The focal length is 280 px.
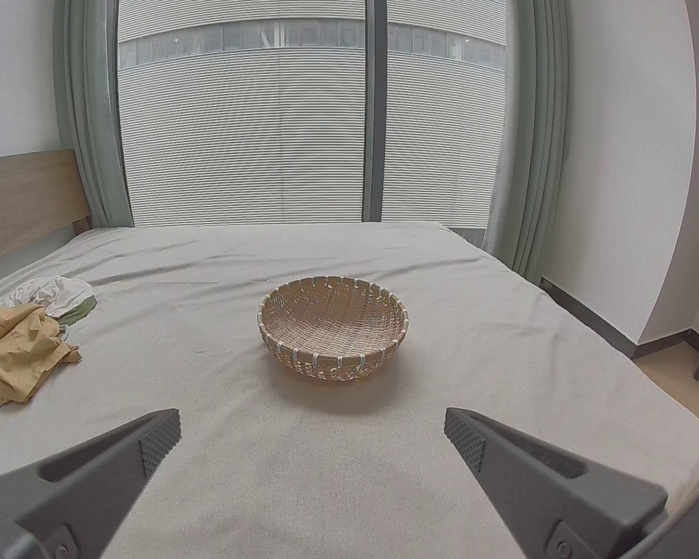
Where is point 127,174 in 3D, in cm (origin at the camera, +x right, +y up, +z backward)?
(-123.2, 58.9, -125.0)

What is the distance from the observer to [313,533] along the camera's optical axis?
0.248m

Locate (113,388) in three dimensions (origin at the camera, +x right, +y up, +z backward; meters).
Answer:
(-0.408, -0.199, -0.383)

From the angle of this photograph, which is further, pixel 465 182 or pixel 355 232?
pixel 465 182

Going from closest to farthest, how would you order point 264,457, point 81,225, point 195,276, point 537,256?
point 264,457 → point 195,276 → point 81,225 → point 537,256

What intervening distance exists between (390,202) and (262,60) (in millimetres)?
1005

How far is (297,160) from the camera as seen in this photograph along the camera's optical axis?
4.690 ft

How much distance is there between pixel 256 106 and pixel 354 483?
1.569 m

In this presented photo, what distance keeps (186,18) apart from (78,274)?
1391 millimetres

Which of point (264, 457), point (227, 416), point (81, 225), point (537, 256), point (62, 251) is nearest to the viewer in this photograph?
point (264, 457)

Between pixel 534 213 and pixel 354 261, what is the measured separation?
47.42 inches

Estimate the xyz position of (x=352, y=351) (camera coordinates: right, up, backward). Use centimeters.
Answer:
(0.7, -13.8, -54.9)

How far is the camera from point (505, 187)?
1421 millimetres

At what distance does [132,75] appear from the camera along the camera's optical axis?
41.43 inches

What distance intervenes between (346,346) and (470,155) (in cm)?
135.5

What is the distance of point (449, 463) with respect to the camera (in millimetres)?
332

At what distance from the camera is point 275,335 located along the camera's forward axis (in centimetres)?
53.5

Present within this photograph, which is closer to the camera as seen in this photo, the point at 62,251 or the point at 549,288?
the point at 62,251

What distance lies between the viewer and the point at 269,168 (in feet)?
4.642

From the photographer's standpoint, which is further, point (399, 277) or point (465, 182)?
point (465, 182)

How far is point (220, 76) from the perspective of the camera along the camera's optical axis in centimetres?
117.3

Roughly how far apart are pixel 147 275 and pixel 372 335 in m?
0.714

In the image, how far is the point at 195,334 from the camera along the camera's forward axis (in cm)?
54.9
